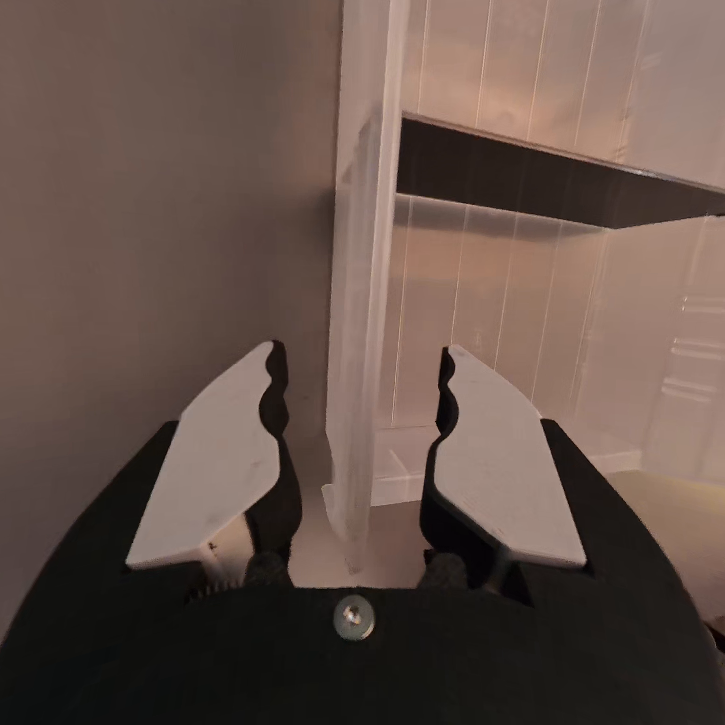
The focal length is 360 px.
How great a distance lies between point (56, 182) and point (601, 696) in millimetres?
216

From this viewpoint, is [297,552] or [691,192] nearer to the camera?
[691,192]

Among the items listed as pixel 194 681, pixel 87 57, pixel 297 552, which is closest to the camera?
pixel 194 681

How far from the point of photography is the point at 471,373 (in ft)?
0.360

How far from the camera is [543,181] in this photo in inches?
6.29

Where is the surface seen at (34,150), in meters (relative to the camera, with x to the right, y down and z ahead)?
(-0.128, -0.083, 0.143)

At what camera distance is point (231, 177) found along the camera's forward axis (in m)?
0.165

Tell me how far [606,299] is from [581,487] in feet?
0.728

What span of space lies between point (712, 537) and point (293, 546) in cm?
42.5

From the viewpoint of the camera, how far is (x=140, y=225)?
0.158m

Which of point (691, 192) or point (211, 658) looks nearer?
point (211, 658)

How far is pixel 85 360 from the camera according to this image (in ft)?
0.529

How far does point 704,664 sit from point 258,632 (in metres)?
0.062

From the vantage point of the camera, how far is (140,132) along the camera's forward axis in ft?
0.498

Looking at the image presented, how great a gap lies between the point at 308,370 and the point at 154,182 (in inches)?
4.27

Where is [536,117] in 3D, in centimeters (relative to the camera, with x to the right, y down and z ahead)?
(9.9, -13.7, 20.3)

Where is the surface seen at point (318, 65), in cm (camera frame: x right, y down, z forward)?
(-2.0, -13.6, 16.7)

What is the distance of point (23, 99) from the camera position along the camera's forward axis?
13.9 cm

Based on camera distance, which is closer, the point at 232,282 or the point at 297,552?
the point at 232,282

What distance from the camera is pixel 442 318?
0.210 meters

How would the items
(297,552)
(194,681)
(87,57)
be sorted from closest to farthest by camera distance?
1. (194,681)
2. (87,57)
3. (297,552)

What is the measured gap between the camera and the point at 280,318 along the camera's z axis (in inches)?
7.22
